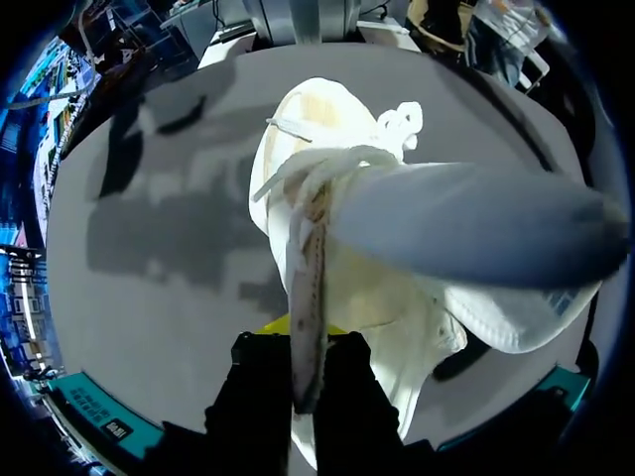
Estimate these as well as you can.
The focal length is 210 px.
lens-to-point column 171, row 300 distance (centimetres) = 18.9
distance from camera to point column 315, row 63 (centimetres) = 21.1
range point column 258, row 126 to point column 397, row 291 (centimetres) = 21.5
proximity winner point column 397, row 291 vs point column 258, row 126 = point column 397, row 291
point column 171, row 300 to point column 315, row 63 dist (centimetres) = 34.3
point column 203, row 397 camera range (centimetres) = 17.3
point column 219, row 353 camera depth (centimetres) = 17.9
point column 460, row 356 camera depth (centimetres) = 15.8
